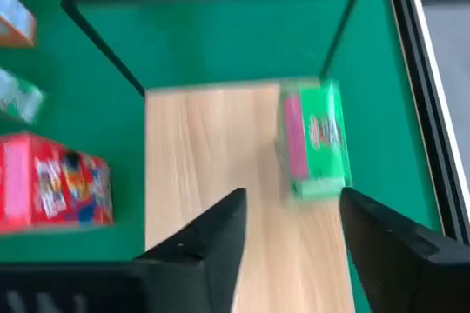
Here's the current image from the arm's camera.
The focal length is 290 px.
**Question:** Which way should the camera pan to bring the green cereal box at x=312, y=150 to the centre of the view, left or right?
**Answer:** right

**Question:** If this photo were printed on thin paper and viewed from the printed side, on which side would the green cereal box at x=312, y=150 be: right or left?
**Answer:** right

